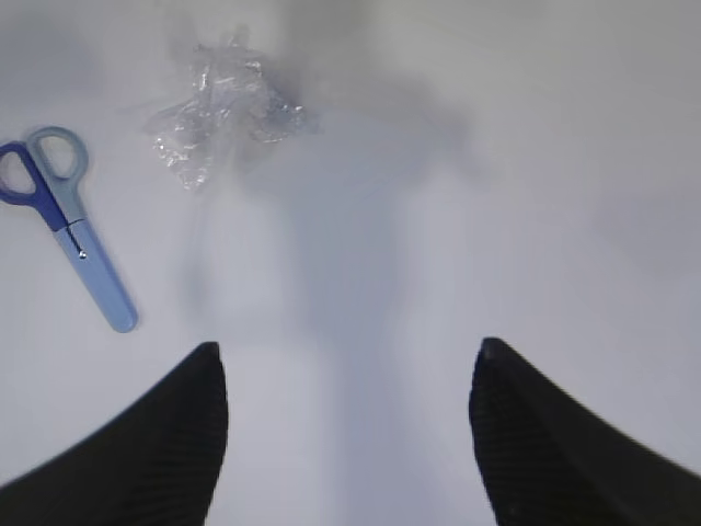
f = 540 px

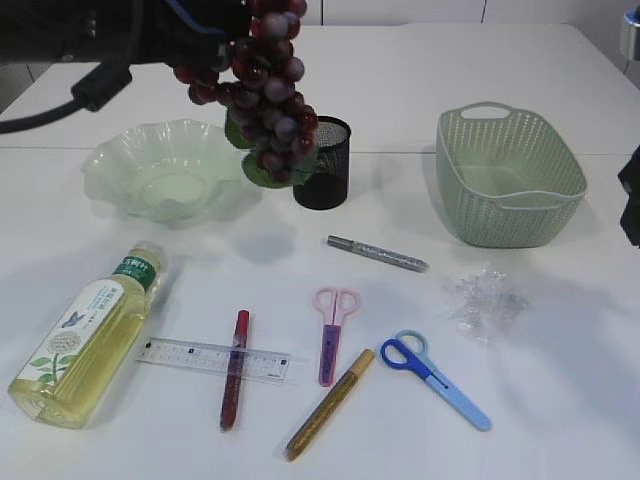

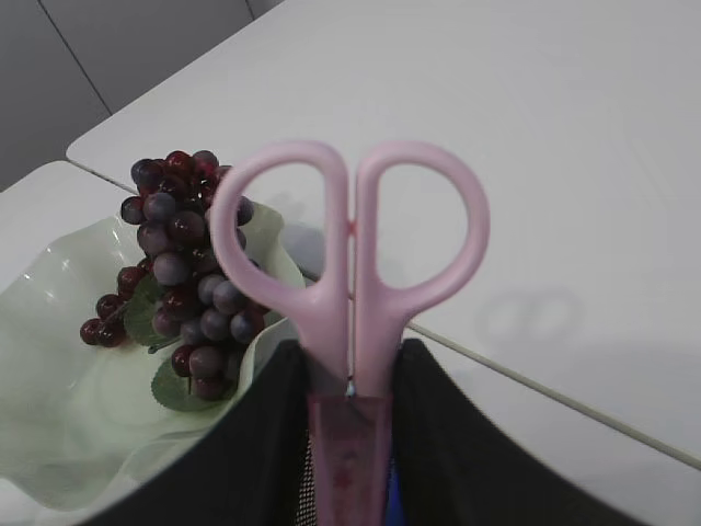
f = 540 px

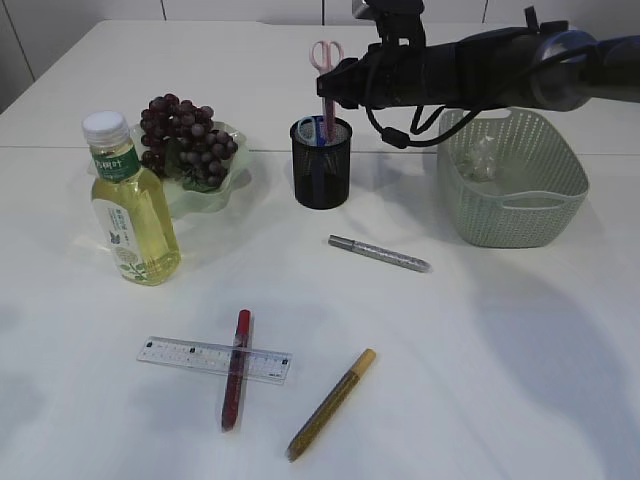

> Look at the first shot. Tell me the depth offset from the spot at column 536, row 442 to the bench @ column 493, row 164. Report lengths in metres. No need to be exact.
0.26 metres.
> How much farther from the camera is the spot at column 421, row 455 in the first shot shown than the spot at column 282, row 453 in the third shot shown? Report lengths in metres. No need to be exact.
0.26 metres.
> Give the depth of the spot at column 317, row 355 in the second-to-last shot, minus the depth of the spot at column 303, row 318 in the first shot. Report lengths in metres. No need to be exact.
-0.22 metres.
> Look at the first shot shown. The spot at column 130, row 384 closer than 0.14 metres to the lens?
Nope.
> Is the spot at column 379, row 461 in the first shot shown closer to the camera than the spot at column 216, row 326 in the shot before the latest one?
Nope.
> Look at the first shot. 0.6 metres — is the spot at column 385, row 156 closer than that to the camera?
Yep.
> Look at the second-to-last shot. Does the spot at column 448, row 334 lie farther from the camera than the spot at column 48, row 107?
Nope.
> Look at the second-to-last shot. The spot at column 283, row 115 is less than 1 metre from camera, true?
Yep.
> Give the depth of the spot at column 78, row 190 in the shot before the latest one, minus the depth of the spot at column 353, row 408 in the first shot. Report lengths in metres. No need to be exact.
0.22 metres.
